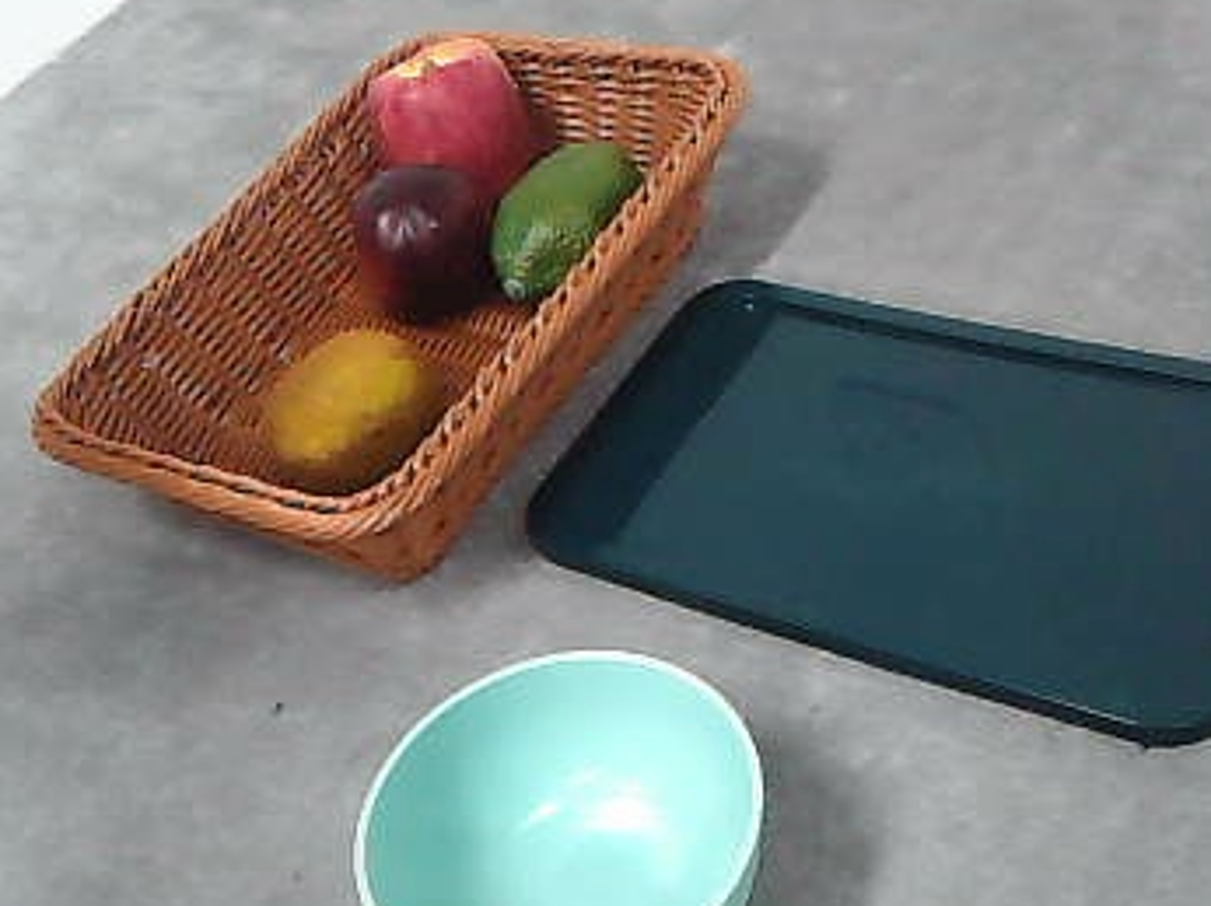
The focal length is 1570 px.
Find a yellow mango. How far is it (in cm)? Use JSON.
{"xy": [348, 400], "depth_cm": 60.1}
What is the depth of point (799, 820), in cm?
49.8
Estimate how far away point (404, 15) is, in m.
0.899
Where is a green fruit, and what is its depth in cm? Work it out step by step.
Position in the image: (561, 215)
Opposite edges: (498, 280), (614, 144)
Apparent span = sqrt((614 - 498)**2 + (280 - 144)**2) = 179 px
True span ~ 7.5 cm
Distance from the camera = focal length * true span / apparent span = 1570 * 7.5 / 179 = 65.8 cm
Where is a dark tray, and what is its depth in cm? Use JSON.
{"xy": [953, 501], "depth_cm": 56.4}
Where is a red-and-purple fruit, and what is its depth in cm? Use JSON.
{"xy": [428, 183], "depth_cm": 65.4}
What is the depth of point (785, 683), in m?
0.533
